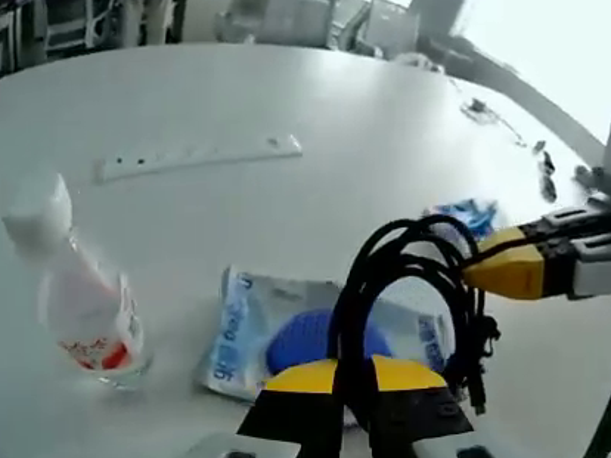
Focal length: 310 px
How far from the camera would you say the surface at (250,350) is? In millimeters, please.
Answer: roughly 235 mm
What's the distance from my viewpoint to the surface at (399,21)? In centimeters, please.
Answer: roughly 174.8 cm
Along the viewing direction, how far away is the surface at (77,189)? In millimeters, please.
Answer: roughly 314 mm
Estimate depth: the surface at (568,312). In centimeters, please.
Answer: roughly 35.0 cm
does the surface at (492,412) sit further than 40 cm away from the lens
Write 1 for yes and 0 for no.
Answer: 0
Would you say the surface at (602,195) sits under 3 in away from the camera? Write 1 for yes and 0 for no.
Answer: 0
